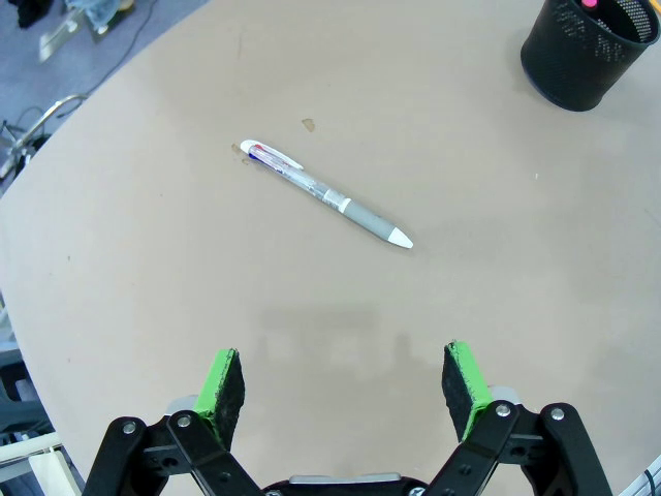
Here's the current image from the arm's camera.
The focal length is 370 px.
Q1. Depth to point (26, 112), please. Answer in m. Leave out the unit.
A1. 1.408

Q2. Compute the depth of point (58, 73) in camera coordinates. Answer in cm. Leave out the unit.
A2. 140.3

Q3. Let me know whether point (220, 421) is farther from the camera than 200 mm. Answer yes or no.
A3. No.

